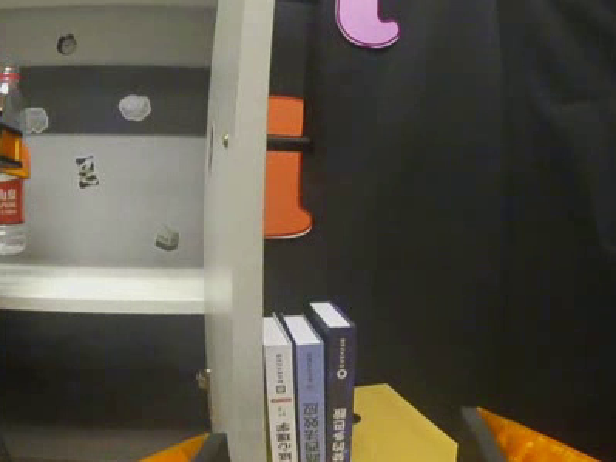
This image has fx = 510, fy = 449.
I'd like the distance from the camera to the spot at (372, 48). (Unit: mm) About 1041 mm from the camera.
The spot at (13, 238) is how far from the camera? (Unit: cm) About 48.4 cm from the camera.
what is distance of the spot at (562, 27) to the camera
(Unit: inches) Approximately 37.9 in.
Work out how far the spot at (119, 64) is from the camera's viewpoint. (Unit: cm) Looks like 74.2 cm.
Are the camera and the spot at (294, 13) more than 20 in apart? Yes.
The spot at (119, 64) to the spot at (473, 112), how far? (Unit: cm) Around 79.0 cm.
